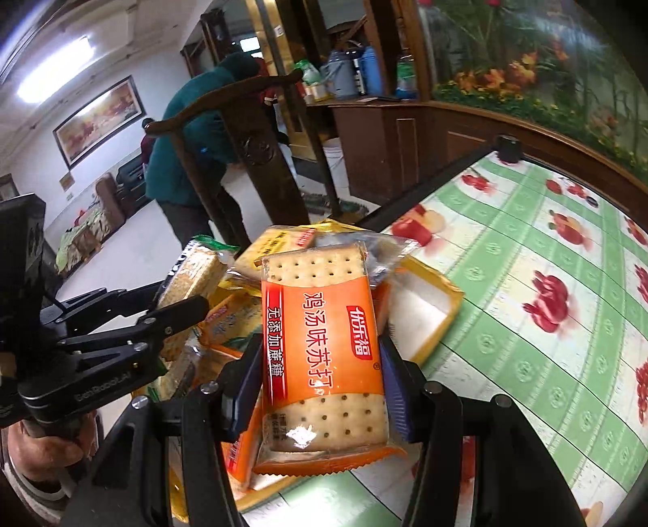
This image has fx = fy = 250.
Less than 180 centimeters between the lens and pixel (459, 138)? yes
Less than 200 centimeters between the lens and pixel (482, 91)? yes
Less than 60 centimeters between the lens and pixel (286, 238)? yes
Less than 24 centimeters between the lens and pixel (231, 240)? no
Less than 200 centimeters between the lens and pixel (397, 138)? yes
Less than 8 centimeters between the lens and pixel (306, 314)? no
